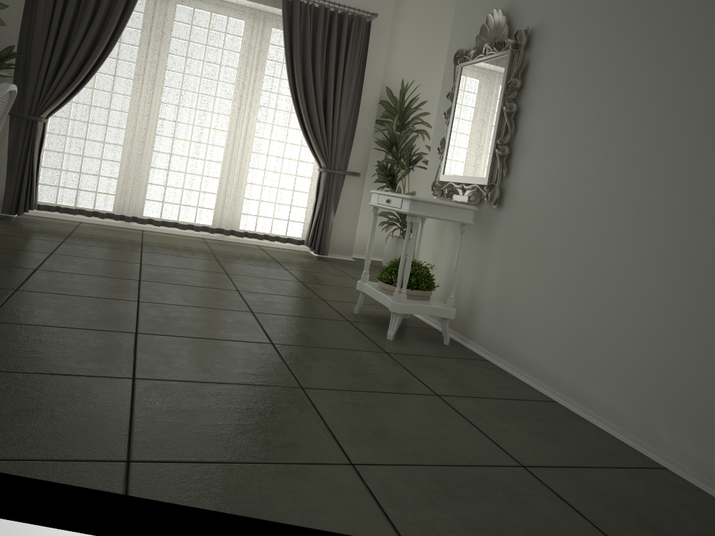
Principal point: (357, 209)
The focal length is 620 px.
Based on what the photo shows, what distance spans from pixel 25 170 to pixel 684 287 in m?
5.28

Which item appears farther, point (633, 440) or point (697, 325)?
point (633, 440)

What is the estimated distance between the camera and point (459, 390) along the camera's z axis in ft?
8.79

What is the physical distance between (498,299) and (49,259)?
2.85 metres

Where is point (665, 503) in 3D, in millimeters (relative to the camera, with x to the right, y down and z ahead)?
(937, 896, 1879)

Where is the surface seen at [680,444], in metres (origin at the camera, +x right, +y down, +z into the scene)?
(1.14, 0.83, 2.17)

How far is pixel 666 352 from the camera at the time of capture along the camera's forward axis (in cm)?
228

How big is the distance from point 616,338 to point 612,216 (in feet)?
1.68

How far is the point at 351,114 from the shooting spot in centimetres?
656

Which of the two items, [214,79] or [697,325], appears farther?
[214,79]

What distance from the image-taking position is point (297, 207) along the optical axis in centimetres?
662

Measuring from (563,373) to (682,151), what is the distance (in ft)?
3.60

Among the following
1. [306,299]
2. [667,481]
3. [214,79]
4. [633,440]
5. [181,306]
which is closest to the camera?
[667,481]

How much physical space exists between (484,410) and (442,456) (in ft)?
1.91

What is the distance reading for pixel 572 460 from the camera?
210 cm

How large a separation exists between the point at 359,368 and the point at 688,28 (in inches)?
76.7

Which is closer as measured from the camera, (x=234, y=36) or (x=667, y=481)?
(x=667, y=481)

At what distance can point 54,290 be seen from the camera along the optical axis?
10.6 ft

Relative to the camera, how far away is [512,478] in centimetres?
187

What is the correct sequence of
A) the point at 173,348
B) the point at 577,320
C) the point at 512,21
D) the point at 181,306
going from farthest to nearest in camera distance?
the point at 512,21 → the point at 181,306 → the point at 577,320 → the point at 173,348

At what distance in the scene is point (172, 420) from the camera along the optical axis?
187 centimetres

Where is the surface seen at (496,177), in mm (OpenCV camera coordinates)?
(781, -181, 3475)

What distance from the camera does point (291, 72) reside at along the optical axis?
6.27m
